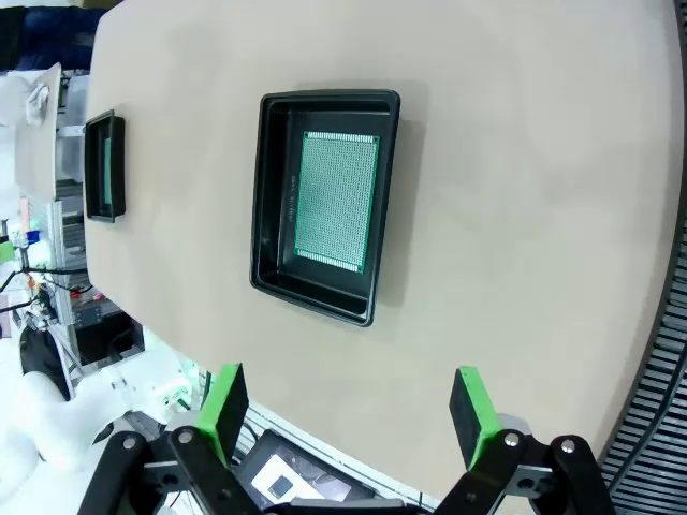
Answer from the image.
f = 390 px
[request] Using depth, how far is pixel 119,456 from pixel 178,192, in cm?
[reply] 45.0
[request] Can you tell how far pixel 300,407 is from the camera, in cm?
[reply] 42.1
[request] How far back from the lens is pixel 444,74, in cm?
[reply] 26.4
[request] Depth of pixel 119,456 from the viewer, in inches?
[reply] 3.2
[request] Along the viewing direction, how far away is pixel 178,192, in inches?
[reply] 18.7
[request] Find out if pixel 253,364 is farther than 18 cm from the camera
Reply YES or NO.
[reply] YES
